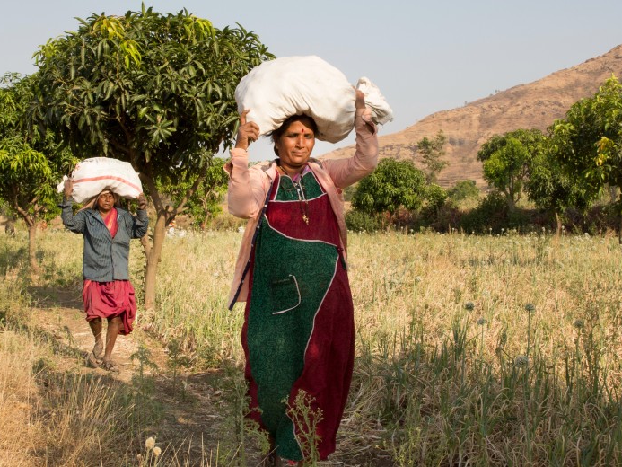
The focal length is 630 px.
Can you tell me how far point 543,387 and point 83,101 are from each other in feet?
16.5

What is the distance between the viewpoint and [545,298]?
7.24 m

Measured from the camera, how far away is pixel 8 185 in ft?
41.0

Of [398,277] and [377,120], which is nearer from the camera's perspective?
[377,120]

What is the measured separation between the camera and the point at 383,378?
442cm

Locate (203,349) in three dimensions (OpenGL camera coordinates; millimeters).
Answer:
(-972, -1046, -5558)

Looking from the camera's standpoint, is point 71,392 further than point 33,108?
No

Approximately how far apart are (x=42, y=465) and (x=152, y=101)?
4.28 meters

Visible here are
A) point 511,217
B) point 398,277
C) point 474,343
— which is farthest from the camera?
point 511,217

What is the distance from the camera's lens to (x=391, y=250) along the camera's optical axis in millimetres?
13813

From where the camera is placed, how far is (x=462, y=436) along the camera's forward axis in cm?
344

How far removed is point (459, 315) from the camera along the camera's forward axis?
6.12 meters

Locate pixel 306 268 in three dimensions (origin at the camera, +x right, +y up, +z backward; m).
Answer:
(-0.03, -0.16, -2.93)

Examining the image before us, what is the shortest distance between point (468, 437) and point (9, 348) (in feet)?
12.7

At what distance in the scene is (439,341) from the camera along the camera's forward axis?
17.8 ft

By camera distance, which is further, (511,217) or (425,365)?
(511,217)

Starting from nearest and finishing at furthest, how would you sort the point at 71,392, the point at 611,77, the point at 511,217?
1. the point at 71,392
2. the point at 611,77
3. the point at 511,217

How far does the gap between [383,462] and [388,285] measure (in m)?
3.12

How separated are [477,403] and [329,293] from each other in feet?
4.76

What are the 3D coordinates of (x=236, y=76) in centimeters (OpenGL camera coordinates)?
(-82, 171, -679)

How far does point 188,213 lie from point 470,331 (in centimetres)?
509

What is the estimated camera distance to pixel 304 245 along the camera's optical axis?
297cm

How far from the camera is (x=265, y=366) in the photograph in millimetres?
2957
